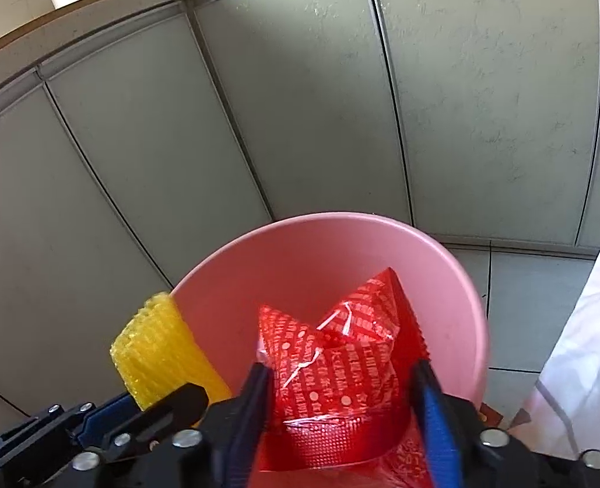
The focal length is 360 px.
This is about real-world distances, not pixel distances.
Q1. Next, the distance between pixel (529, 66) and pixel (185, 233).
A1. 0.719 meters

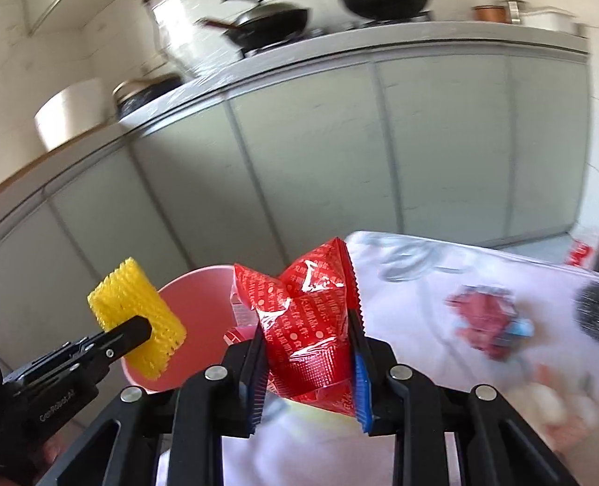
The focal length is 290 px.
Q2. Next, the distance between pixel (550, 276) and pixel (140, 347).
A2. 0.391 meters

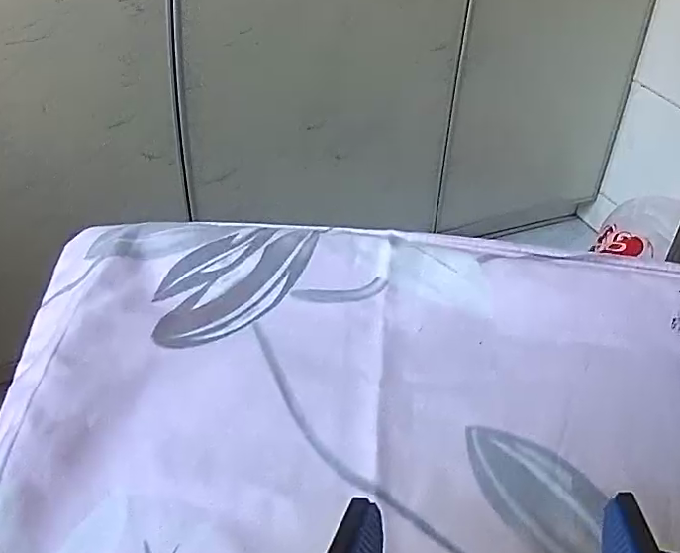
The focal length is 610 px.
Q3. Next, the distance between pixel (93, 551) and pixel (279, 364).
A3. 0.106 meters

